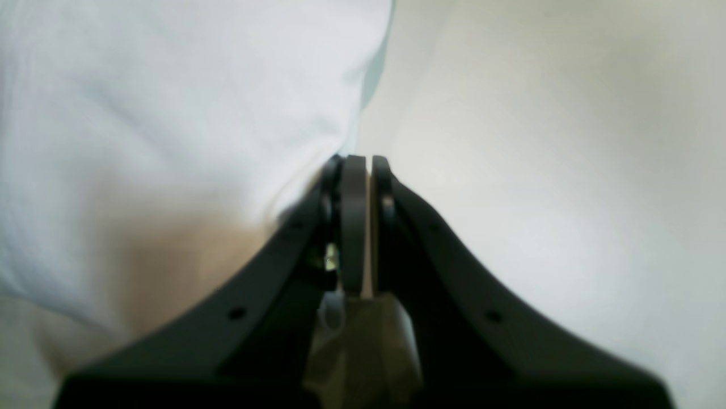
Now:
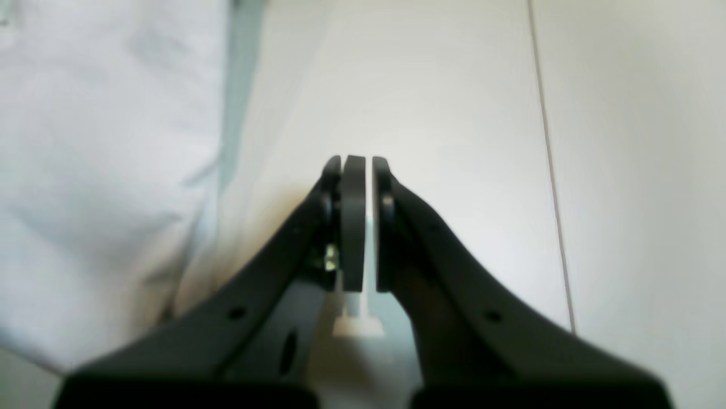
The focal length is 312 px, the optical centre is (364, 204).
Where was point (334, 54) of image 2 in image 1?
out of view
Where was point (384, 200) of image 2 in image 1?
on the gripper
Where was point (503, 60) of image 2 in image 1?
out of view
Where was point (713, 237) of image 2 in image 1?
out of view
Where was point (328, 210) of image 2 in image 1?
on the gripper
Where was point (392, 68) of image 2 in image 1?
out of view
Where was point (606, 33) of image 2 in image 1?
out of view
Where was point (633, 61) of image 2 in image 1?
out of view
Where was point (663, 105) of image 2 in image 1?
out of view
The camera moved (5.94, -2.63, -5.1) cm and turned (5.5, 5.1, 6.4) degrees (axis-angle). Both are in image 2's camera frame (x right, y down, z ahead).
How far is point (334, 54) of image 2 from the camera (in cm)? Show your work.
Match in image 1: out of view, so can't triangulate
Depth ≈ 18.0 cm
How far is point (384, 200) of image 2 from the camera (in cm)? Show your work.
Match in image 1: it moves with the camera, so can't triangulate
Depth ≈ 9.3 cm
